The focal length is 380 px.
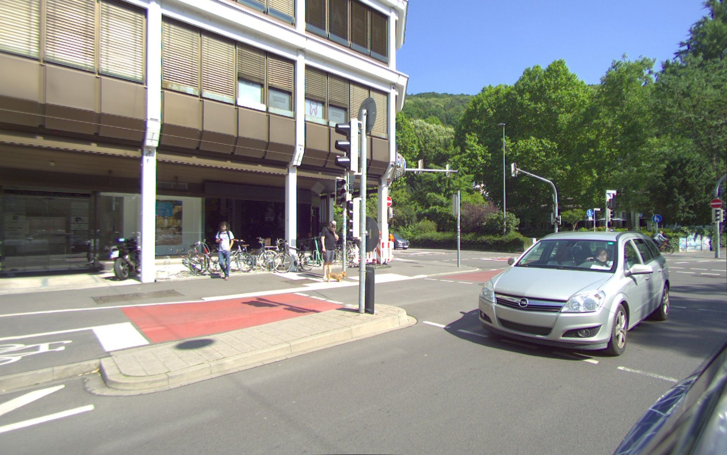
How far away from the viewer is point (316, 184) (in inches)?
699

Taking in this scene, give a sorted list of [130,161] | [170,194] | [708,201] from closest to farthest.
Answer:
[130,161] < [170,194] < [708,201]

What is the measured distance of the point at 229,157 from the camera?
1251cm

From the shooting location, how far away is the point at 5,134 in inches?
344

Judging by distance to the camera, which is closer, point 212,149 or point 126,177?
point 212,149

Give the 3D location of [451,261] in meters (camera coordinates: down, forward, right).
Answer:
(1.97, 20.44, 5.07)

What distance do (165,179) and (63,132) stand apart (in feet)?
13.4

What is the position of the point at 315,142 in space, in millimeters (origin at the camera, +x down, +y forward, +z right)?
(-2849, 13761, -1558)

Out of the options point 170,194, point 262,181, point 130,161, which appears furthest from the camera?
point 262,181

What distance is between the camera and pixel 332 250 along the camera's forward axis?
11942 millimetres

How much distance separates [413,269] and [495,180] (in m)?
66.1

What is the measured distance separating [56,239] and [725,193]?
4150 centimetres

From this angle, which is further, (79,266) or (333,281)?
(79,266)

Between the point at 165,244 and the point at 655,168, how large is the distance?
39628 mm

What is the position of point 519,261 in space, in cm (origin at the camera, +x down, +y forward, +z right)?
(59, 607, 259)

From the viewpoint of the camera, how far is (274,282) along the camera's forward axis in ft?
36.3

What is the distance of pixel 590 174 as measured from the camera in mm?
64218

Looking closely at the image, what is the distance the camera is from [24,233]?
12149 millimetres

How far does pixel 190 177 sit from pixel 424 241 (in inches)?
1099

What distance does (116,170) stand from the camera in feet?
40.7

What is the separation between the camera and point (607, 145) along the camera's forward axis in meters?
55.7

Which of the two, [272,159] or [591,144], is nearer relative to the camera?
[272,159]

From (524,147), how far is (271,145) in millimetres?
66392
